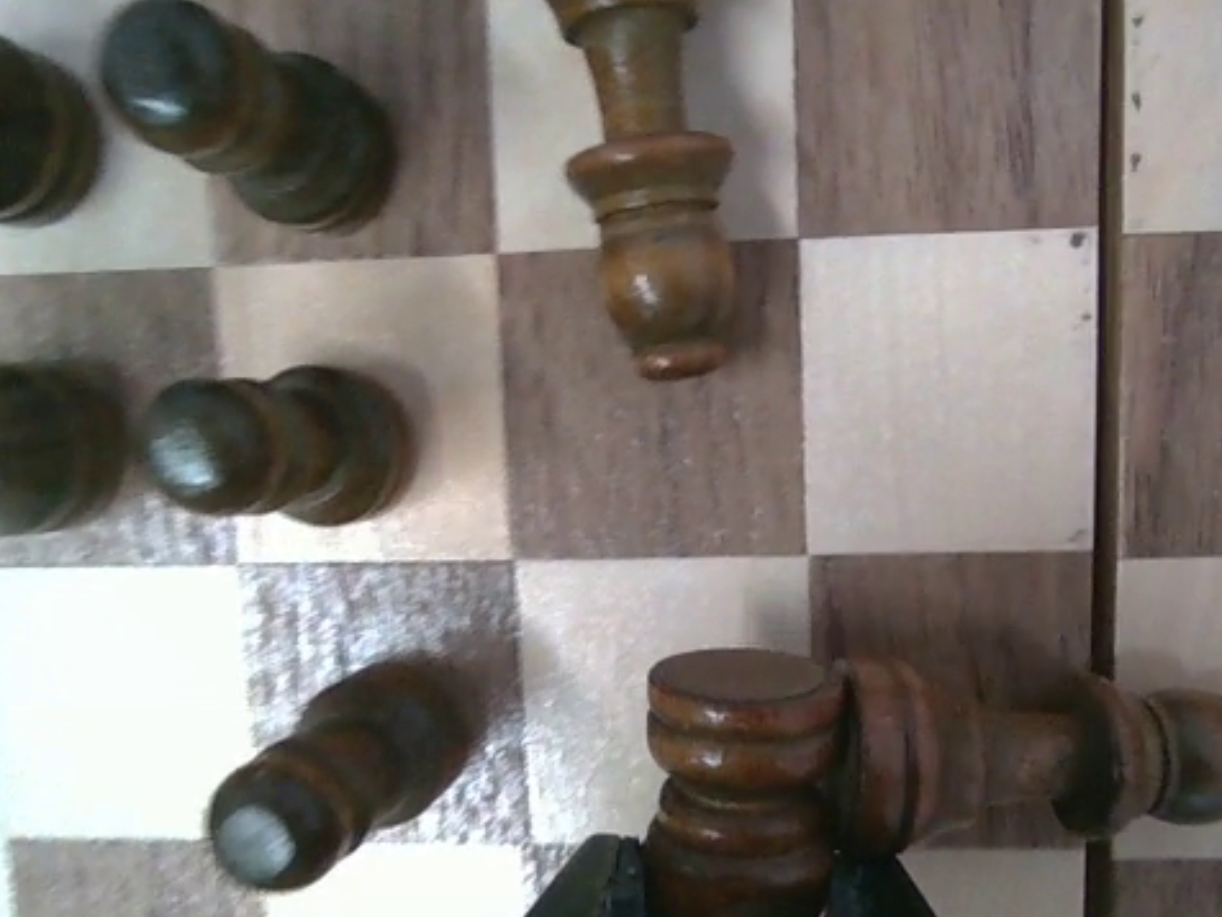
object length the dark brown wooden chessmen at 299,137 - 3 cm
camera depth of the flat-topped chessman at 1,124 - 9 cm
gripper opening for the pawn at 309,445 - 1 cm
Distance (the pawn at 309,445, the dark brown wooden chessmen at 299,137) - 3 cm
